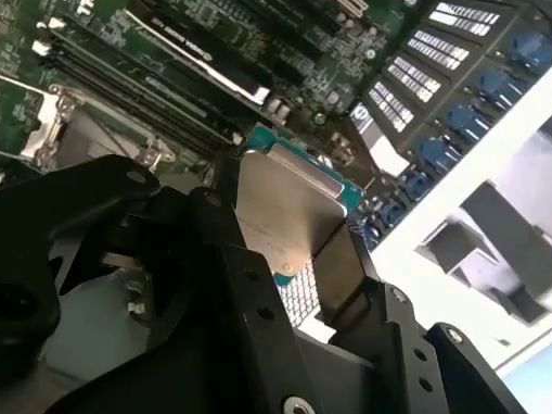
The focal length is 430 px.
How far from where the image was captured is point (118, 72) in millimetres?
311

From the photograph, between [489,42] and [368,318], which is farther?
[489,42]

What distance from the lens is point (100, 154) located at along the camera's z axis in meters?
0.343

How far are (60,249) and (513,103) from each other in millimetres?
180

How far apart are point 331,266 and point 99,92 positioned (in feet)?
0.825

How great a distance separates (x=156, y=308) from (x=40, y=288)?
0.115ft

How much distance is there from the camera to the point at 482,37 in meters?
0.218

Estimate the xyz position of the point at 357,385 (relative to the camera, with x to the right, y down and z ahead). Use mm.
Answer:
(16, 35, 82)

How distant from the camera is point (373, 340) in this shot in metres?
0.101

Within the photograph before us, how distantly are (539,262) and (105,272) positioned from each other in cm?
29.6

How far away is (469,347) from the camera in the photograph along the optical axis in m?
0.108

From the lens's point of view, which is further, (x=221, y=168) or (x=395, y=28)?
(x=395, y=28)

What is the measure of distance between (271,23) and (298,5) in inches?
0.84

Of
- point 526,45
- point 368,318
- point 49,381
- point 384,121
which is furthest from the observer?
point 384,121

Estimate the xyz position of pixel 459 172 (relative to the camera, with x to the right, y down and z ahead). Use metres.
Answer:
(0.082, -0.015, 0.194)

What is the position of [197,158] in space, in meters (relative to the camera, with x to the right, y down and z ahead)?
(-0.063, -0.039, 0.347)

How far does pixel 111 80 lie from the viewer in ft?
1.023

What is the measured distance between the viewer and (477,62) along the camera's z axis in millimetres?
212

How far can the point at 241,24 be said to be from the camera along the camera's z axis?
300 millimetres

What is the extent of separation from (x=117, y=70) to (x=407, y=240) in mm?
235

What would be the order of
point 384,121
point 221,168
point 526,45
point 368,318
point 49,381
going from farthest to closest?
point 384,121 → point 526,45 → point 221,168 → point 368,318 → point 49,381

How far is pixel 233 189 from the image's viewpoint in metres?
0.133

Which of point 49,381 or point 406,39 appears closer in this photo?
point 49,381
